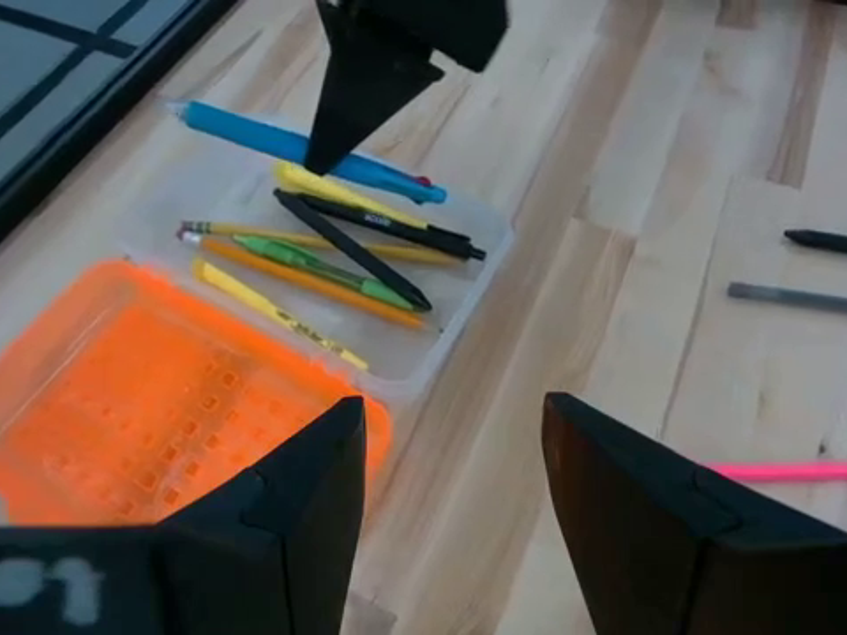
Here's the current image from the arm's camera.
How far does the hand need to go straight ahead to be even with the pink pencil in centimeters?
14.6cm

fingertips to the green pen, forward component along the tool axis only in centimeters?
26.3cm

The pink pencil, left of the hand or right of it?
right

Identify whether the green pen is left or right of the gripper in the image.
left

